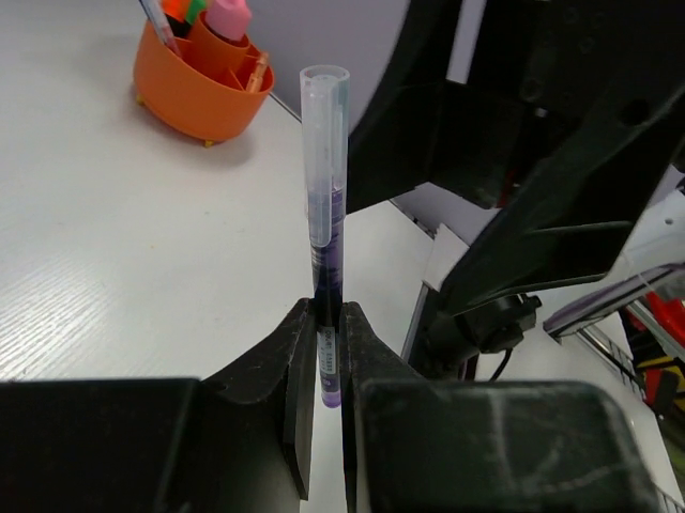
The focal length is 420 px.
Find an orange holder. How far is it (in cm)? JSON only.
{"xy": [208, 106], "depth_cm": 46.1}
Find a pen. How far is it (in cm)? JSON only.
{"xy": [324, 84], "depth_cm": 9.8}
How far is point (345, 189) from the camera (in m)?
0.124
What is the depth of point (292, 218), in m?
0.537
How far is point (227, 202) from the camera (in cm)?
48.4
